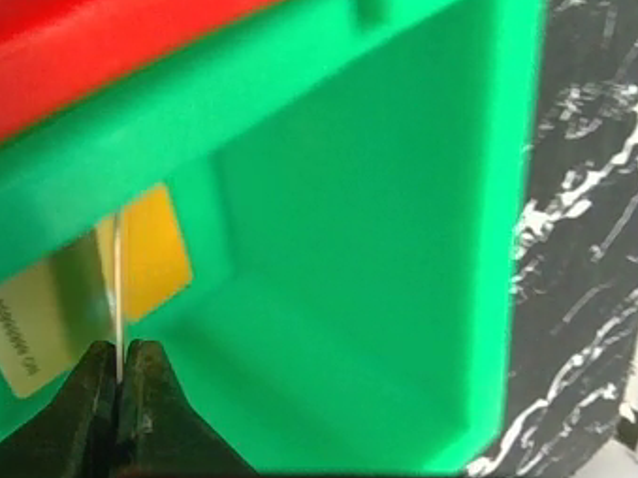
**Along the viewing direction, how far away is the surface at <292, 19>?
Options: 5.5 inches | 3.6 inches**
3.6 inches

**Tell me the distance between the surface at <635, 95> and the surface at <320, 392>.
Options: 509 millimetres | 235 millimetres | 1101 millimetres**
235 millimetres

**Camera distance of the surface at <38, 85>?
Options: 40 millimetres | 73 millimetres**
73 millimetres

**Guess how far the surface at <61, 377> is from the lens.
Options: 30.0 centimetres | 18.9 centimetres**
18.9 centimetres

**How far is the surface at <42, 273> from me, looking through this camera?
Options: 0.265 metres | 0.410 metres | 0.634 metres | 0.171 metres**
0.171 metres

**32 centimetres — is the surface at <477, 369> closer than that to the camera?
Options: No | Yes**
Yes

